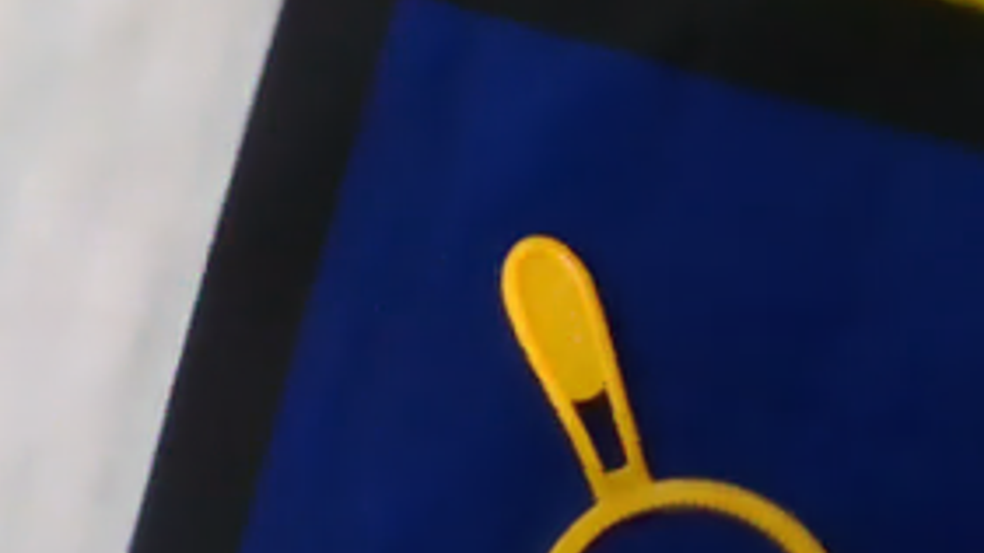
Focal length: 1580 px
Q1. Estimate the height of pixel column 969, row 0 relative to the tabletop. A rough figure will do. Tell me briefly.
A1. Pixel column 969, row 0 is 0 mm above the tabletop.

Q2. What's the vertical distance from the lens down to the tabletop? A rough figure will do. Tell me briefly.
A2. The camera is 305 mm above the tabletop.

